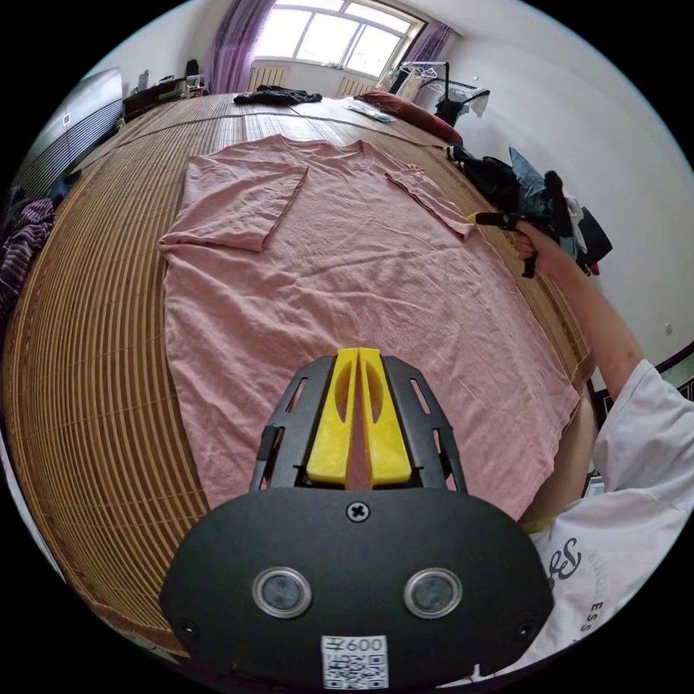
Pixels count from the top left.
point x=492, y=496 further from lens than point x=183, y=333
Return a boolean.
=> True
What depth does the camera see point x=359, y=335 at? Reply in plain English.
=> Its depth is about 0.466 m.
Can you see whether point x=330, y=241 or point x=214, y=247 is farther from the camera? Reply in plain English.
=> Point x=330, y=241, I'd say.
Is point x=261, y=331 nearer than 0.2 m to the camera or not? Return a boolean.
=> False
